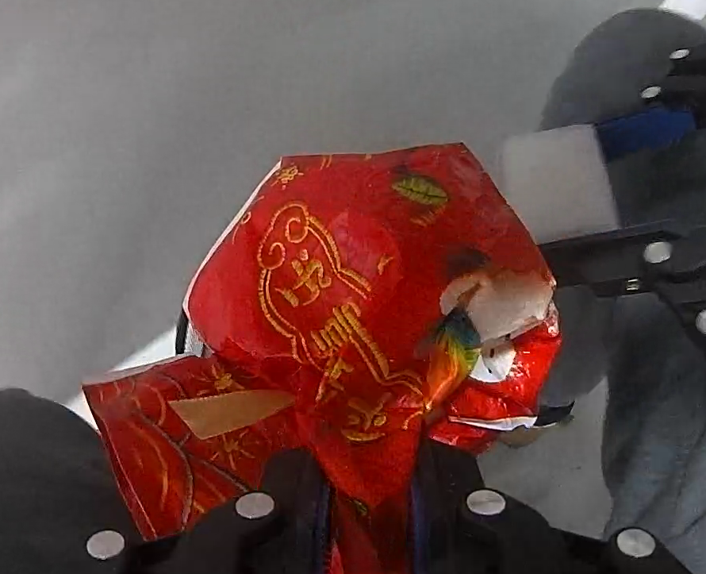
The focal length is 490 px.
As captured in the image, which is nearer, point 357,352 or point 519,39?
point 357,352

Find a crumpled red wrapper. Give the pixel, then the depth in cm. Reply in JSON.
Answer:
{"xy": [362, 315], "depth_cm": 10.0}

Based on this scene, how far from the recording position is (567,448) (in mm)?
727

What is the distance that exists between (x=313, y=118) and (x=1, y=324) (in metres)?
0.62

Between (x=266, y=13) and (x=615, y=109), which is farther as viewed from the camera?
(x=266, y=13)

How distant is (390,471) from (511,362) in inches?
1.41

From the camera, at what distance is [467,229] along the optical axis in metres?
0.10

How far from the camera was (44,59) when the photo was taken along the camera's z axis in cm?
76.6

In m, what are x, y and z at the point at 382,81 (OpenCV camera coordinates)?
(0.053, -0.382, 0.856)

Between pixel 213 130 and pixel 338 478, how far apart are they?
0.78 meters

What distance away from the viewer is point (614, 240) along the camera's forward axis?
110 millimetres

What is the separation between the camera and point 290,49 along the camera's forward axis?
84.8 centimetres

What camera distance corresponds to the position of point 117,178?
72.5 centimetres

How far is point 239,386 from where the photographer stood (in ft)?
0.39

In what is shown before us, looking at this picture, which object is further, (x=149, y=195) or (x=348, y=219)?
(x=149, y=195)

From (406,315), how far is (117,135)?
2.668ft

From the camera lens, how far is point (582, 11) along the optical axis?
3.375 feet

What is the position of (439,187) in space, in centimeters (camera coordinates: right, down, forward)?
(1.9, -2.2, 10.6)
